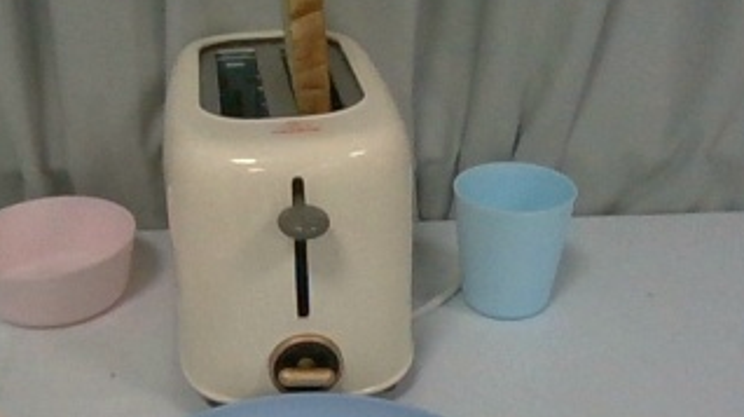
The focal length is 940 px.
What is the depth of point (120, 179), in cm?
68.7
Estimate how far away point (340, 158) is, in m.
0.448
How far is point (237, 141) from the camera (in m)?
0.451
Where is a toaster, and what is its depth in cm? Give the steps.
Pixel: (288, 204)
Opposite edges: (170, 221), (413, 206)
Size in pixels = √((413 - 170)² + (221 - 206)²) = 243 px
Real size ≈ 12.4 cm
Depth = focal length · real size / size in pixels = 940 · 12.4 / 243 = 48.0 cm
